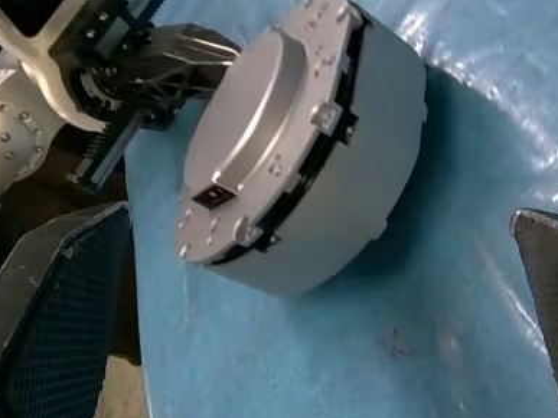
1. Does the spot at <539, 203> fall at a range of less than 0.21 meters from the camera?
Yes.
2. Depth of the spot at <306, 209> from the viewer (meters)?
0.146 meters.
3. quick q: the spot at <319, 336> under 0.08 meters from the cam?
No.
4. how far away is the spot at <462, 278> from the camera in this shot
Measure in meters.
0.153 meters.
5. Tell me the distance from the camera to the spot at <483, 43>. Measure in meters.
0.171 meters.
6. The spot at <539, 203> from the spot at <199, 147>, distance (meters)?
0.099 meters.
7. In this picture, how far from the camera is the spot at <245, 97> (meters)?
0.163 meters.
